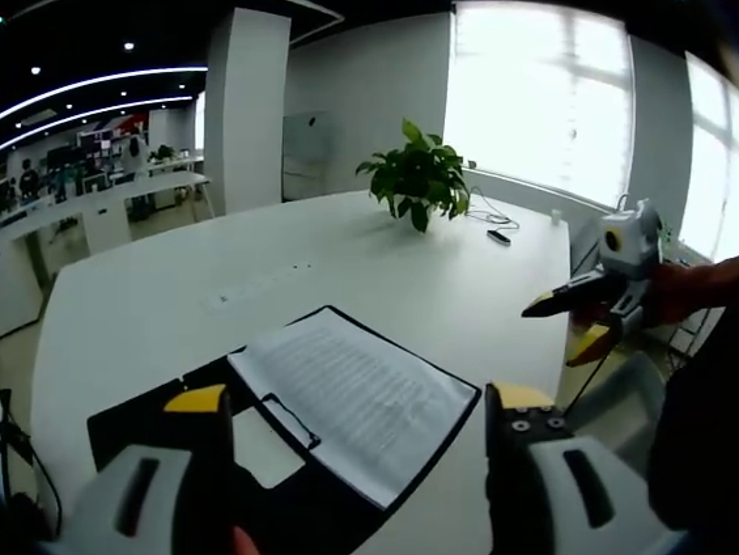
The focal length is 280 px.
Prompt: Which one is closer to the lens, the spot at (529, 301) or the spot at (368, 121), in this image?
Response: The spot at (529, 301).

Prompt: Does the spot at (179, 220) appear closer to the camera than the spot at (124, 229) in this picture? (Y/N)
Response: N.

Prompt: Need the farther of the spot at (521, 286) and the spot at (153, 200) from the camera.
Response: The spot at (153, 200).

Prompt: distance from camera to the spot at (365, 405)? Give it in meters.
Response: 0.32 m.

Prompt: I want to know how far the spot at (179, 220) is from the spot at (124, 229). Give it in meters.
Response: 1.89 m.

